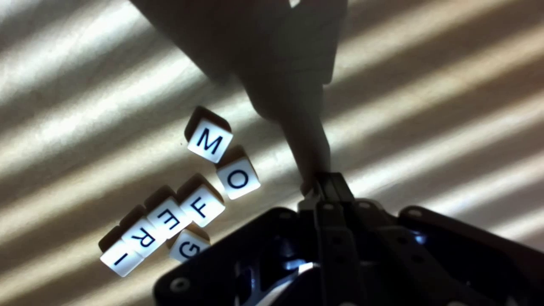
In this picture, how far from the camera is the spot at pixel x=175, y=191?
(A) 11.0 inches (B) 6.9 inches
B

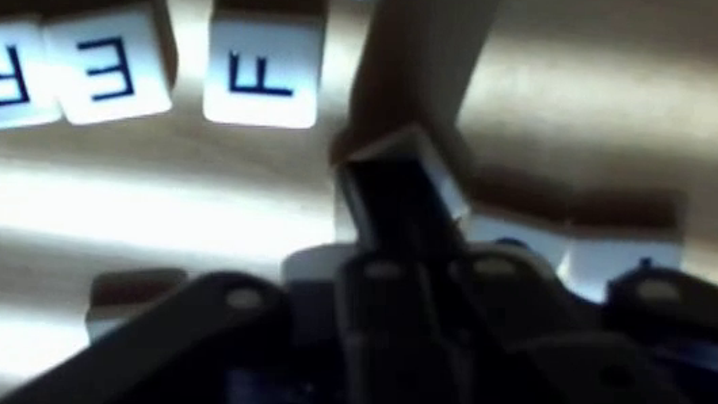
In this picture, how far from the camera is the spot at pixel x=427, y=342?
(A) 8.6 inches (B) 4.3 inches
B

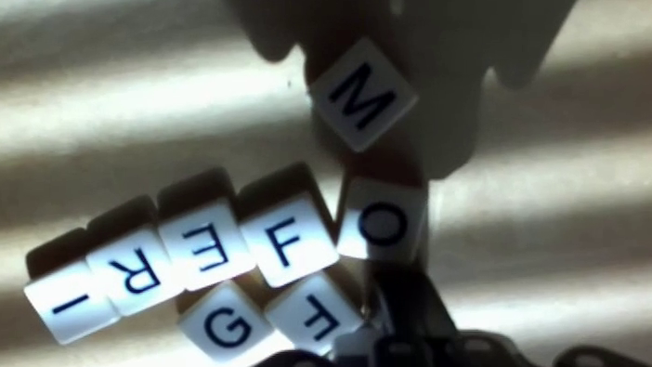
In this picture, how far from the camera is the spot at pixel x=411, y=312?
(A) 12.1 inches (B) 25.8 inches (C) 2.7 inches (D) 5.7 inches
D

